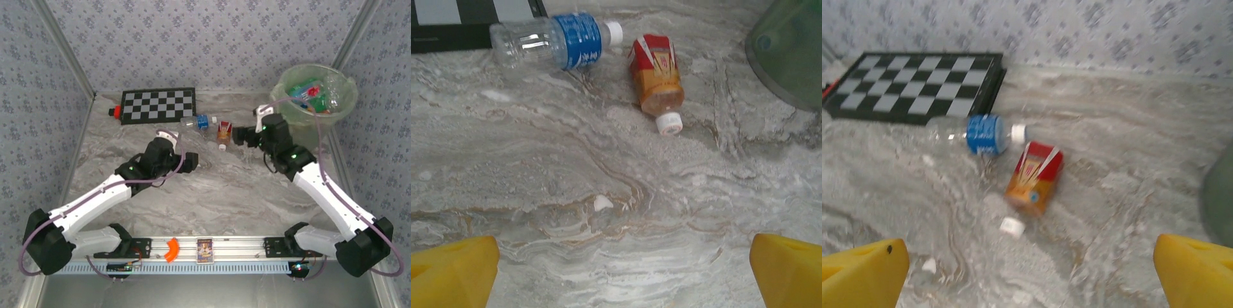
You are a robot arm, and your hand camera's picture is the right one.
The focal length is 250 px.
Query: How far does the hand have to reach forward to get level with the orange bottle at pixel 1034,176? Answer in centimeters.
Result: 21.4 centimeters ahead.
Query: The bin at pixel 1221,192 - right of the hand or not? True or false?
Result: True.
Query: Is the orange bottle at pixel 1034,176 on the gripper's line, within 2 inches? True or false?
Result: False.
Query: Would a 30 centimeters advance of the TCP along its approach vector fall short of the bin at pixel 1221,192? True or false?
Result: False.
